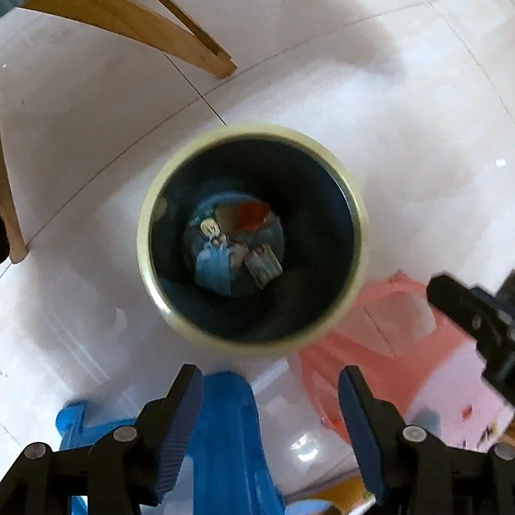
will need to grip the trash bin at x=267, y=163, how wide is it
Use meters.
Approximately 0.251 m.
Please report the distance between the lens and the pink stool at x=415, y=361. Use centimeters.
Its depth is about 35.5 cm.
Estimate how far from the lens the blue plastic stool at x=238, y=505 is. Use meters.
Somewhere near 0.312 m.
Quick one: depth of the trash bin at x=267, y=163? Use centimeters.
Close to 40.4 cm.
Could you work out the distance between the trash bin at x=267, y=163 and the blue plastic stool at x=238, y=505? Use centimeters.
Somewhere around 42.6 cm.
